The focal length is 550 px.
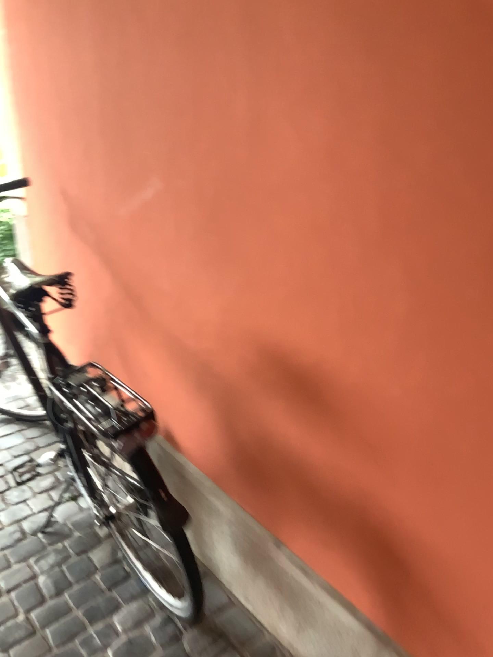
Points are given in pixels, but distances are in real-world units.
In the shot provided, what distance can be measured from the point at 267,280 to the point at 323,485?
1.61ft

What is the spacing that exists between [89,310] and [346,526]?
51.0 inches

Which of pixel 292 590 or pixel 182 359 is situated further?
pixel 182 359

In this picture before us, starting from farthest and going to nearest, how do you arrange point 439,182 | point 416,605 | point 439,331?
point 416,605 > point 439,331 > point 439,182

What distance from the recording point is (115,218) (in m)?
1.78

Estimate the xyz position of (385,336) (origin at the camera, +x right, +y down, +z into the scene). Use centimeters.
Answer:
(26, 3, 103)

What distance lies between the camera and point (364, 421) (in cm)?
113

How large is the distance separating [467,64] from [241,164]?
0.55 m

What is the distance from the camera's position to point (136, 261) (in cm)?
174

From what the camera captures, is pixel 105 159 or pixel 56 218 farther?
pixel 56 218

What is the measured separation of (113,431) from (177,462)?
1.48ft

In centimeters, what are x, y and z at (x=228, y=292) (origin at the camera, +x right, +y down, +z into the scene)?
(-4, -7, 139)

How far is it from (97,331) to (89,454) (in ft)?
2.00

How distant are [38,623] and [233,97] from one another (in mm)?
1545

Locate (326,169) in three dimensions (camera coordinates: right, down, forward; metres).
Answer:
(0.15, -0.29, 1.05)

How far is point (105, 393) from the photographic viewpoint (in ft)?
4.86

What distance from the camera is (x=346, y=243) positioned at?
3.47ft

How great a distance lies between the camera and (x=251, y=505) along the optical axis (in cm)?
154

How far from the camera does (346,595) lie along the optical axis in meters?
1.28

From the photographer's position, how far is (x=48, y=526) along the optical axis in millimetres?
1941

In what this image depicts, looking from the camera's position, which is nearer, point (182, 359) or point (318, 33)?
point (318, 33)

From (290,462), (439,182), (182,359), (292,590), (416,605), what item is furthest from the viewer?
(182,359)

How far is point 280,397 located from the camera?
4.35ft
